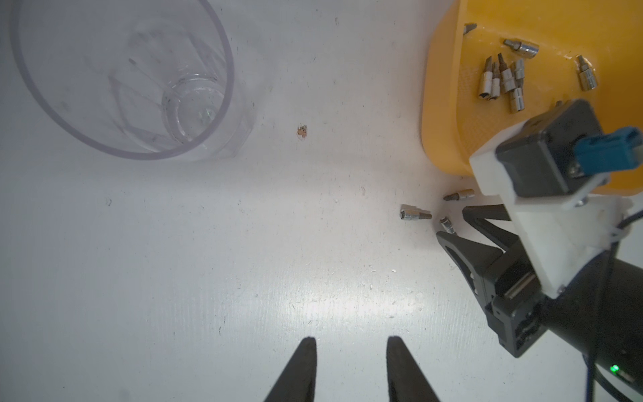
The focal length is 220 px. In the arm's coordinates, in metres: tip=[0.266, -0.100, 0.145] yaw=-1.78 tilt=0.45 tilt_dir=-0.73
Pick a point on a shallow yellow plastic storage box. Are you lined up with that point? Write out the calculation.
Shallow yellow plastic storage box: pixel (592, 28)
Going straight down, the gripper lands at: (301, 254)
Error right in the image ≈ 0.281 m
Error up in the image ≈ 0.203 m
Image right, in the arm's axes = (cos(yaw), sin(yaw)) = (cos(-1.78), sin(-1.78)) = (-0.208, -0.978)
Image up, in the arm's axes = (-sin(yaw), cos(yaw)) = (0.978, -0.208)
Move = error right · image right + error up · image up = 0.281 · (-0.208, -0.978) + 0.203 · (0.978, -0.208) = (0.140, -0.317) m
Goal = tip + move = (0.266, -0.100) + (0.140, -0.317) = (0.406, -0.417) m
Length of the move = √(0.140² + (-0.317)²) = 0.347 m
Lined up (within 0.02 m)? 0.347 ≥ 0.02, so no
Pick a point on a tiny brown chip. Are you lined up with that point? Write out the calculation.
Tiny brown chip: pixel (302, 131)
Going straight down, the gripper lands at: (301, 254)
Error right in the image ≈ 0.002 m
Error up in the image ≈ 0.107 m
Image right, in the arm's axes = (cos(yaw), sin(yaw)) = (cos(-1.78), sin(-1.78)) = (-0.208, -0.978)
Image up, in the arm's axes = (-sin(yaw), cos(yaw)) = (0.978, -0.208)
Move = error right · image right + error up · image up = 0.002 · (-0.208, -0.978) + 0.107 · (0.978, -0.208) = (0.104, -0.024) m
Goal = tip + move = (0.266, -0.100) + (0.104, -0.024) = (0.370, -0.124) m
Length of the move = √(0.104² + (-0.024)²) = 0.107 m
Lined up (within 0.02 m)? 0.107 ≥ 0.02, so no
